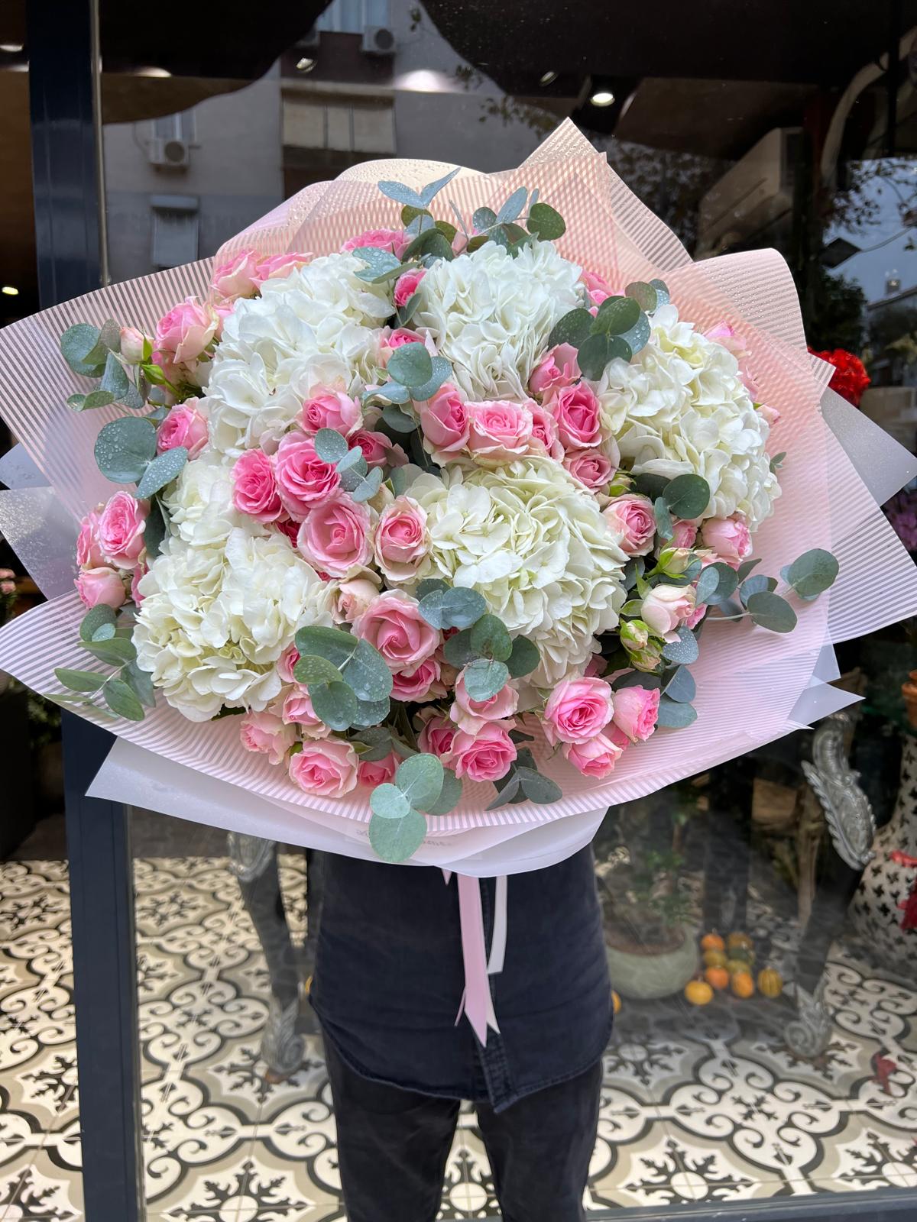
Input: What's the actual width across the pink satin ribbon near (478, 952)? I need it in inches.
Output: 1.8 in
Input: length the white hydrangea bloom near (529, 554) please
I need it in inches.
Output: 7.1 in
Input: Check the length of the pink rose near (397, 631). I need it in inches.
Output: 2.5 in
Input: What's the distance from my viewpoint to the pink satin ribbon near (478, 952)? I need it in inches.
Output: 41.1 in
